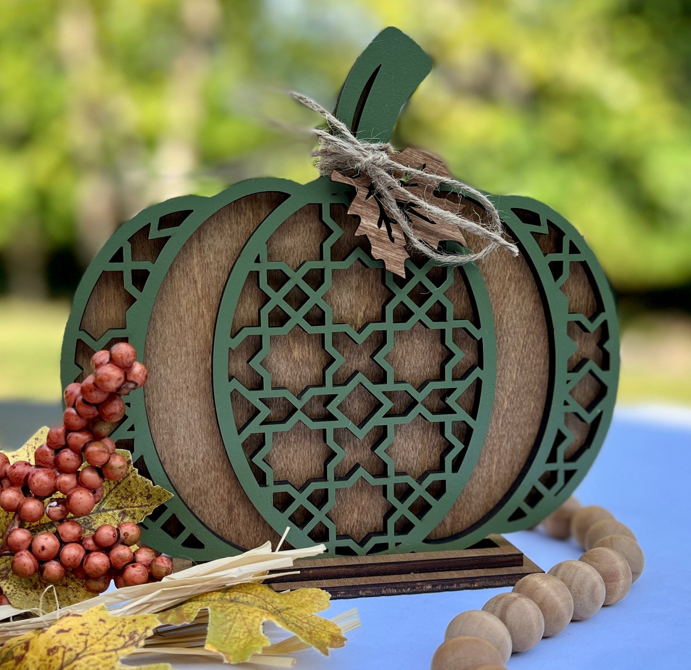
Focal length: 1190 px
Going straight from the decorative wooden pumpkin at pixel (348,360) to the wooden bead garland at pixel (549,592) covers 11 centimetres.
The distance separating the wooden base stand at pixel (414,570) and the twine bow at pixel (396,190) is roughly 14 centimetres.
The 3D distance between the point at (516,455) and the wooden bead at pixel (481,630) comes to 10 centimetres.
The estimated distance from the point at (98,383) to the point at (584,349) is 19 centimetres.
